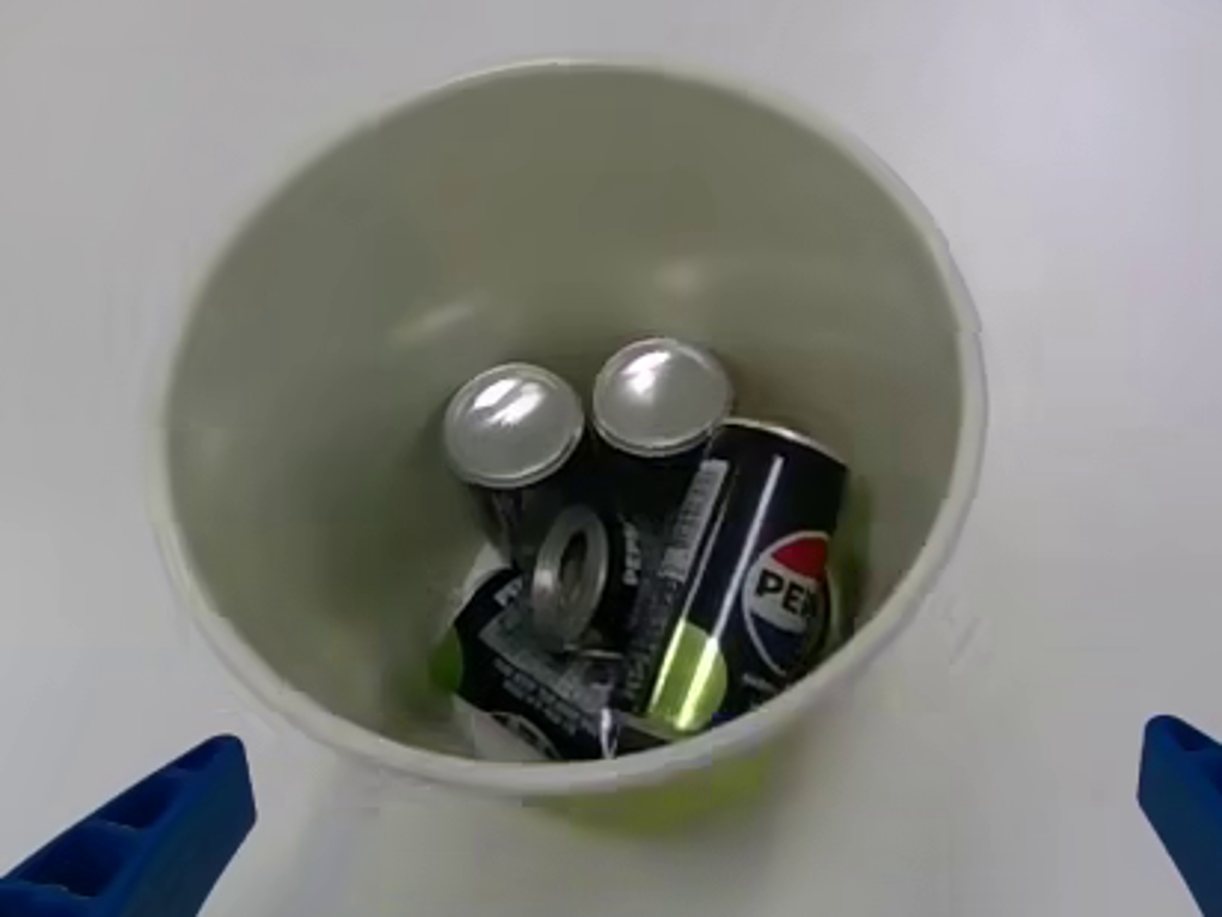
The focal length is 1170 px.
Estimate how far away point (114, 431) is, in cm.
54.4
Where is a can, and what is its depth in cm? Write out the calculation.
Pixel: (740, 595)
Edges: (663, 558), (824, 626)
Span in the image = sqrt((824 - 663)**2 + (626 - 558)**2) = 175 px
Real span ~ 5.4 cm
Distance = focal length * real span / span in the image = 1170 * 5.4 / 175 = 36.1 cm
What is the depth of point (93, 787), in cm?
46.7
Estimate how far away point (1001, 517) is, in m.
0.512
